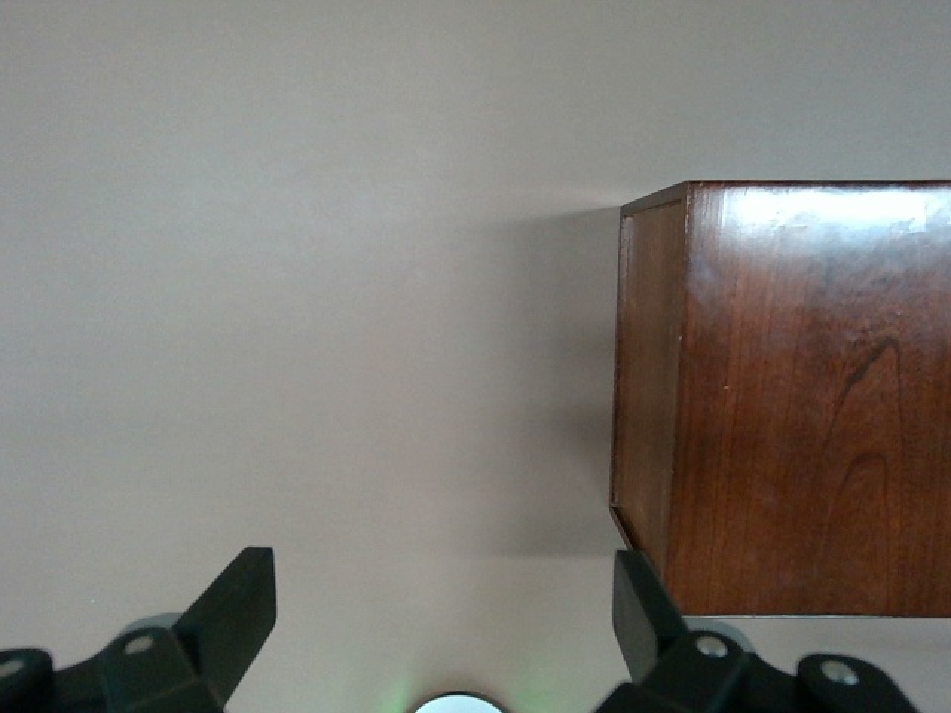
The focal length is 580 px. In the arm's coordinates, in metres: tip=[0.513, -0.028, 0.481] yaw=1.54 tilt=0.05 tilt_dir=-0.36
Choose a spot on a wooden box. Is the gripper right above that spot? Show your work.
Wooden box: at (803, 401)
Where the gripper would land: (478, 359)
Offset right in the picture ≈ 0.251 m
Offset up in the picture ≈ -0.010 m
Picture right, in the arm's axes = (cos(yaw), sin(yaw)) = (cos(1.54), sin(1.54)) = (0.031, 1.000)
Picture up, in the arm's axes = (-sin(yaw), cos(yaw)) = (-1.000, 0.031)
Move = offset right × picture right + offset up × picture up = 0.251 × (0.031, 1.000) + (-0.010) × (-1.000, 0.031) = (0.018, 0.251) m
New position = tip + move = (0.513, -0.028) + (0.018, 0.251) = (0.531, 0.223) m
Distance to move = √(0.018² + 0.251²) = 0.252 m
Lined up (within 0.02 m)? 0.252 ≥ 0.02, so no
